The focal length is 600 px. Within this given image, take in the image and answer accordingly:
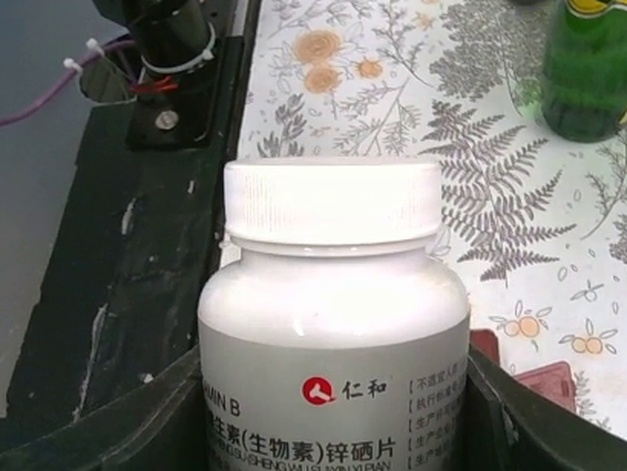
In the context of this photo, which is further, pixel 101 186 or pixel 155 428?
pixel 101 186

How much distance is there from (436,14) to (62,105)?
32.9 cm

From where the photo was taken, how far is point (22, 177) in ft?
1.638

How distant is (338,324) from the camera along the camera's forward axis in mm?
92

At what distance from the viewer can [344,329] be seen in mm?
92

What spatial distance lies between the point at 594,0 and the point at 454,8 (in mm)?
193

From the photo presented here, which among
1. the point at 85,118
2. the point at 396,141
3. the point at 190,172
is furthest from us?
the point at 85,118

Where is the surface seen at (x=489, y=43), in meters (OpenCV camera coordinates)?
(0.138, -0.150, 0.473)

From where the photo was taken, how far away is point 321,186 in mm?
94

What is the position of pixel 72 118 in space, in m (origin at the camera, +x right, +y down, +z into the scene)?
(-0.204, -0.098, 0.526)

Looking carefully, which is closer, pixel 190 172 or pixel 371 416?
pixel 371 416

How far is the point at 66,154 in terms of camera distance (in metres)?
0.503

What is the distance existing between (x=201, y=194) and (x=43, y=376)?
0.164m

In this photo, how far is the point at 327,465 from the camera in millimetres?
93

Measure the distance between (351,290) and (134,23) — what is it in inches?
16.66

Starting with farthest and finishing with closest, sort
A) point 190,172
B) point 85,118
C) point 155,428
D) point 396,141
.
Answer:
point 85,118 → point 190,172 → point 396,141 → point 155,428

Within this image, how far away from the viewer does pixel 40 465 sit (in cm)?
7.1

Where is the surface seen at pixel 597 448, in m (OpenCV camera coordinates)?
(0.037, 0.028, 0.075)

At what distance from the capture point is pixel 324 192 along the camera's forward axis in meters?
0.094

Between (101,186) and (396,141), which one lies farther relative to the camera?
(101,186)

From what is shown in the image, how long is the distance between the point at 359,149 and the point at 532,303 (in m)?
0.168

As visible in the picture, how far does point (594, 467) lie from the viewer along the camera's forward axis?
0.068m

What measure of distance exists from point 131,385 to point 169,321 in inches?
1.85
